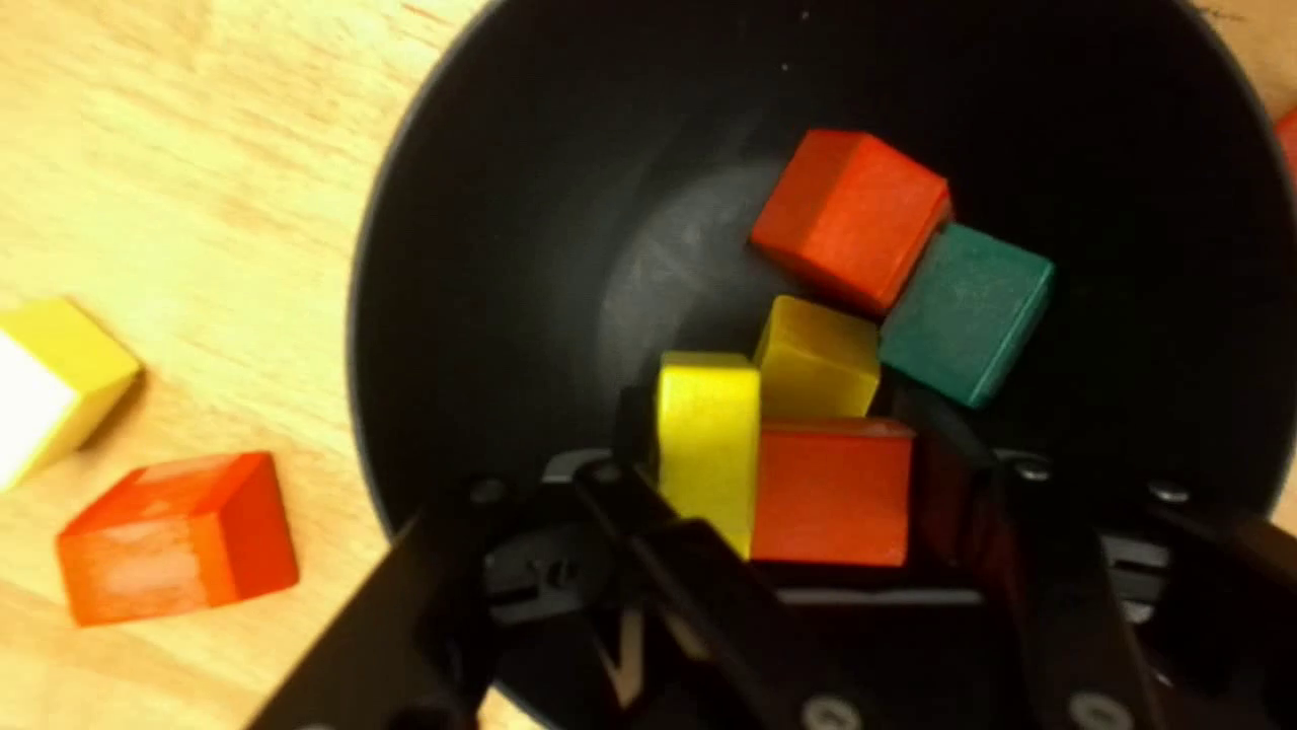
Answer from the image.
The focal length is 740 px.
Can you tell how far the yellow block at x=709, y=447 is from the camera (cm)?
It's roughly 14.0 centimeters from the lens.
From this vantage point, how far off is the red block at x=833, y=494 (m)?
Estimated at 0.148 meters.
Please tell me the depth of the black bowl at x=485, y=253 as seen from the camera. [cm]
Roughly 16.4 centimeters from the viewpoint.
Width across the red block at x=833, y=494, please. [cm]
The red block at x=833, y=494: about 3.1 centimeters.
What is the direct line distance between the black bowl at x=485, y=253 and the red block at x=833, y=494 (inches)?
Roughly 3.5 inches in a straight line.
